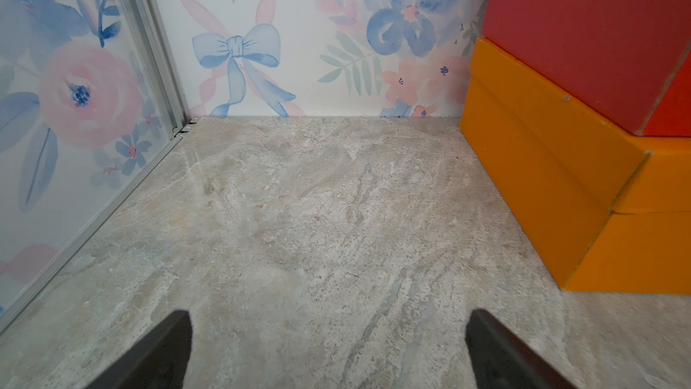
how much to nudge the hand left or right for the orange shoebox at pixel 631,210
right: 17.8 cm
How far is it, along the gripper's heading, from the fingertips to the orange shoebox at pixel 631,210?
7.7 cm
